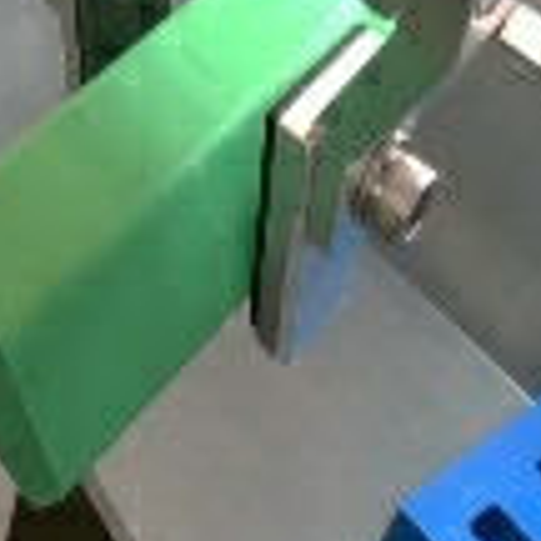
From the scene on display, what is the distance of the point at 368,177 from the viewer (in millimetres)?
119

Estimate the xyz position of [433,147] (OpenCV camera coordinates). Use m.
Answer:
(0.124, -0.070, 0.639)

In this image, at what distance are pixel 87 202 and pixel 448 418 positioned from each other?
17.55 inches

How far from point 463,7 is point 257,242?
0.05 metres

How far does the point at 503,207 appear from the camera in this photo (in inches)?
24.14

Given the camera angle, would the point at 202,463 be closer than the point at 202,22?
No

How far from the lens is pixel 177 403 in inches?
16.09

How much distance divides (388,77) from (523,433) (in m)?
0.36

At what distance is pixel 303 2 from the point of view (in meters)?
0.14

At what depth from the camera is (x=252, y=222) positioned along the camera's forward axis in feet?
0.43

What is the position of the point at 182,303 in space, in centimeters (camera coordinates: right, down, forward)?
(-1.4, 0.4, 12.5)

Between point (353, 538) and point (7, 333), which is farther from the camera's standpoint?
point (353, 538)

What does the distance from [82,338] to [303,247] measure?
0.04 meters

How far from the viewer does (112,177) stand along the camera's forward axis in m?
0.11

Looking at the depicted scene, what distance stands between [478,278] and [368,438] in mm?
194

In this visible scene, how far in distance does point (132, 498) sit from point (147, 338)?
0.794 feet

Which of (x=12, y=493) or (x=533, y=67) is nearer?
(x=12, y=493)

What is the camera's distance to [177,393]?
41.6cm

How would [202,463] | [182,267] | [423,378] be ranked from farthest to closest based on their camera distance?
1. [423,378]
2. [202,463]
3. [182,267]

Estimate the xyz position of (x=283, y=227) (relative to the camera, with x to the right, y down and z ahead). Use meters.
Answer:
(0.002, -0.005, 0.124)

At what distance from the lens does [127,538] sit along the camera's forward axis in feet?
0.82

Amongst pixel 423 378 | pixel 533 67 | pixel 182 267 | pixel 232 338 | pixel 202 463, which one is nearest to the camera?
pixel 182 267

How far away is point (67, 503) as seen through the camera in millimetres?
259
